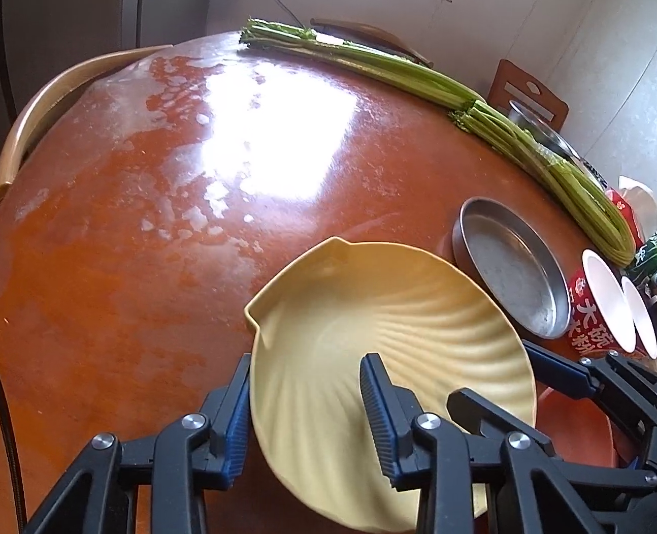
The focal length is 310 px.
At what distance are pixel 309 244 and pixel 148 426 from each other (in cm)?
13.4

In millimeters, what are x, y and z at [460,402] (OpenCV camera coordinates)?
(59, 59, 119)

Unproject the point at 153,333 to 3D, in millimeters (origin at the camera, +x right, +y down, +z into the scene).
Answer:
(-83, 31, 129)

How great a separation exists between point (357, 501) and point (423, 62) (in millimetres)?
1273

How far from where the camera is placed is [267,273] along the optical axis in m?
0.168

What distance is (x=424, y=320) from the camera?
0.164 meters

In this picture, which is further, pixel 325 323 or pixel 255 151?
pixel 255 151

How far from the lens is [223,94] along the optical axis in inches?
10.65

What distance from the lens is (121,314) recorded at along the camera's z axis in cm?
12.8

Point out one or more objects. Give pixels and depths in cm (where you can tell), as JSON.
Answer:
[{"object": "pale yellow shell-shaped plate", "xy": [392, 323], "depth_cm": 16.1}, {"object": "round red-brown table", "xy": [138, 231], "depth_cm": 15.6}, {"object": "wooden chair", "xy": [37, 115]}]

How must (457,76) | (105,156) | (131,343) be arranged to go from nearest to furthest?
(131,343) → (105,156) → (457,76)

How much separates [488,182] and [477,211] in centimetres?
11.1

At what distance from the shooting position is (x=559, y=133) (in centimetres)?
101.3

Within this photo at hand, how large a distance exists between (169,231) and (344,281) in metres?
0.104

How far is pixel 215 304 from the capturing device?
14.8 centimetres

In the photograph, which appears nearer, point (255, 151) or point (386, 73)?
point (255, 151)

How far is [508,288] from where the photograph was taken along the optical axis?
0.227m

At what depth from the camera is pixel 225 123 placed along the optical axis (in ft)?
0.788
